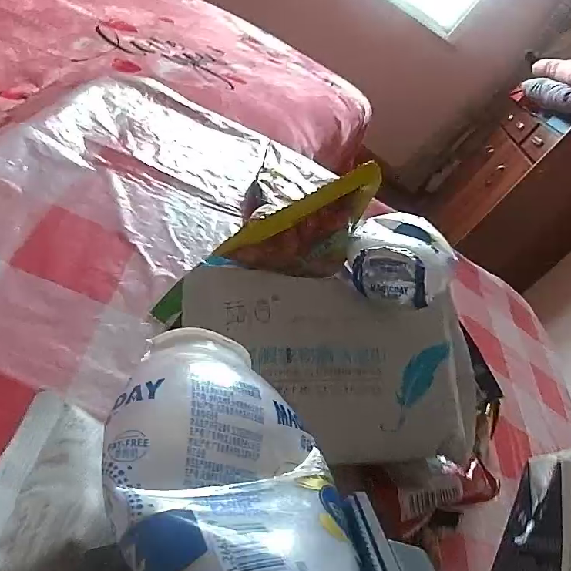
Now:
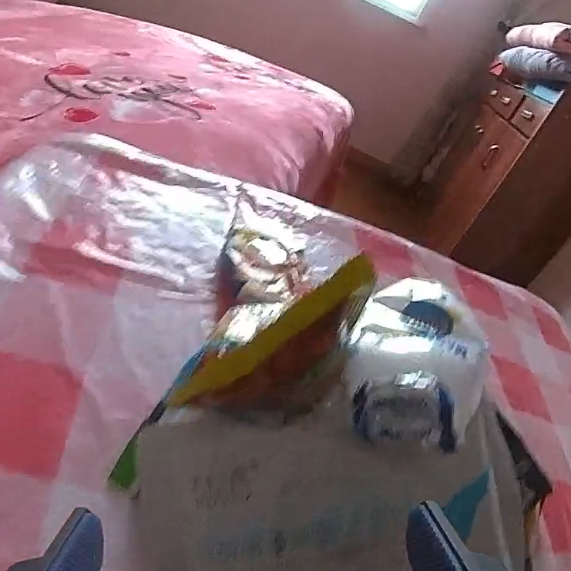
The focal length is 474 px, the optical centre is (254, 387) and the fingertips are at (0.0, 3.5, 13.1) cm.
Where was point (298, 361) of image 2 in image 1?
[316, 233]
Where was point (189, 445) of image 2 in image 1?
[224, 279]
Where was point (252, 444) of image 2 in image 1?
[274, 284]
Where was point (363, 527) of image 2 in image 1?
[352, 357]
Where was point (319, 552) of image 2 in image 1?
[317, 368]
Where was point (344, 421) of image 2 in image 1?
[344, 283]
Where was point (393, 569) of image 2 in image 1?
[373, 392]
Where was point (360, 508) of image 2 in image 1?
[351, 343]
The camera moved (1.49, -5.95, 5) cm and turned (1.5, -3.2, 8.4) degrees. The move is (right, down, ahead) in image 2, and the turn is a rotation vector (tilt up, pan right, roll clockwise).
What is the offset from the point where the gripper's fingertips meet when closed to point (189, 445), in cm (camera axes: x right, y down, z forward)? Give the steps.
Match in image 1: (224, 279)
Lens distortion: small
Corrected for the turn = (224, 279) rotated by (-1.5, 3.2, -8.4) degrees = (236, 296)
Disparity in y = 296 - 445 = -149 px
Pixels from centre = 296 - 387 = -91 px
Depth = (focal length * move down - pixels from centre * move ahead) / disparity = (474 * (-5.95) - (-91) * 5) / (-149) = (-2820.3 - (-455)) / (-149) = -2365.3 / (-149) = 15.9 cm
Right of the camera = (x - centre x) * depth / focal length = (189 - 254) * 15.9 / 474 = -2.2 cm
Down from the camera = (y - centre y) * depth / focal length = (445 - 387) * 15.9 / 474 = 1.9 cm
Offset = (right, down, depth) - fingertips = (-2.2, 1.9, 15.9) - (0.0, 3.5, 13.1) = (-2.2, -1.6, 2.8) cm
Between the fingers? no
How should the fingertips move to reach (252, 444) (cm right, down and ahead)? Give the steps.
Match in image 1: (274, 284)
Lens distortion: small
Corrected for the turn = (274, 284) rotated by (-1.5, 3.2, -8.4) degrees = (286, 293)
Disparity in y = 293 - 444 = -151 px
Pixels from centre = 293 - 387 = -94 px
Depth = (focal length * move down - pixels from centre * move ahead) / disparity = (474 * (-5.95) - (-94) * 5) / (-151) = (-2820.3 - (-470)) / (-151) = -2350.3 / (-151) = 15.6 cm
Right of the camera = (x - centre x) * depth / focal length = (252 - 254) * 15.6 / 474 = -0.1 cm
Down from the camera = (y - centre y) * depth / focal length = (444 - 387) * 15.6 / 474 = 1.9 cm
Offset = (right, down, depth) - fingertips = (-0.1, 1.9, 15.6) - (0.0, 3.5, 13.1) = (-0.1, -1.6, 2.5) cm
Between the fingers? no
